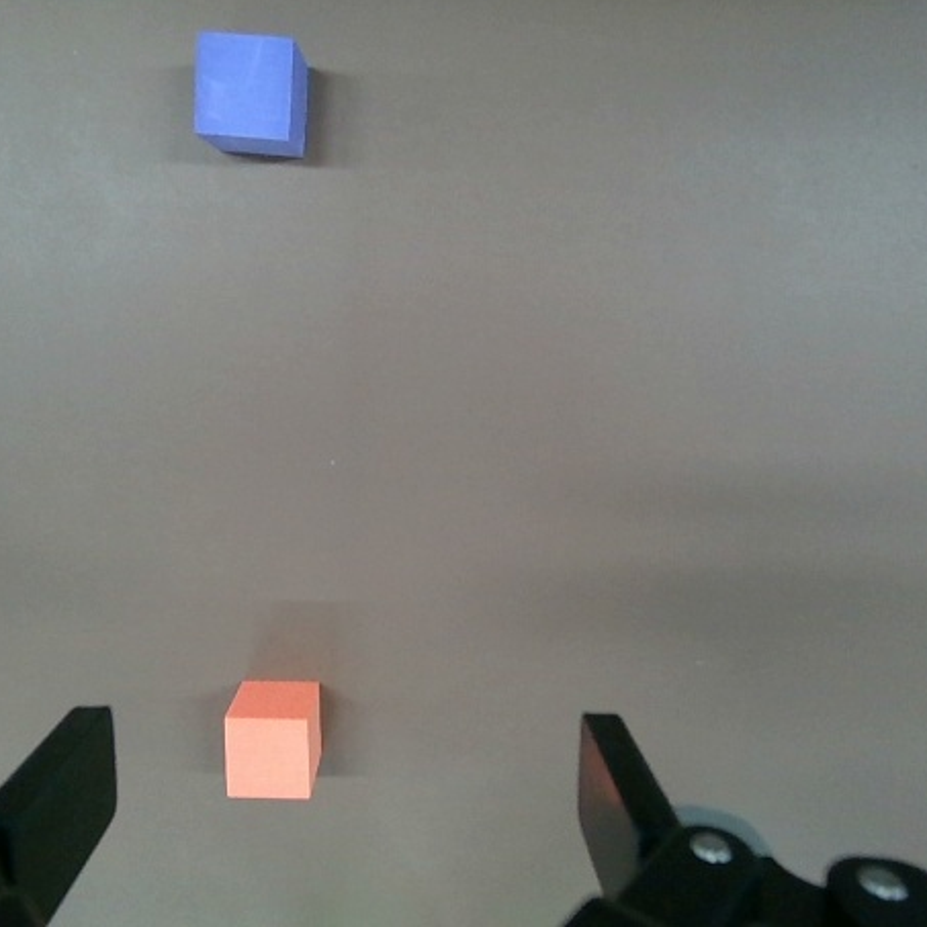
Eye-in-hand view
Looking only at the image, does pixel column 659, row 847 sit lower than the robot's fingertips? yes
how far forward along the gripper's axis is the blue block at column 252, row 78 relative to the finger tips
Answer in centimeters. 35.0
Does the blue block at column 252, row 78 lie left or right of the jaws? left
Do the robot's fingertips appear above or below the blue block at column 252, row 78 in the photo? below
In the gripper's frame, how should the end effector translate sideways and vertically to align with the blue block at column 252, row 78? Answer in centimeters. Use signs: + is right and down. [-8.0, -24.2]
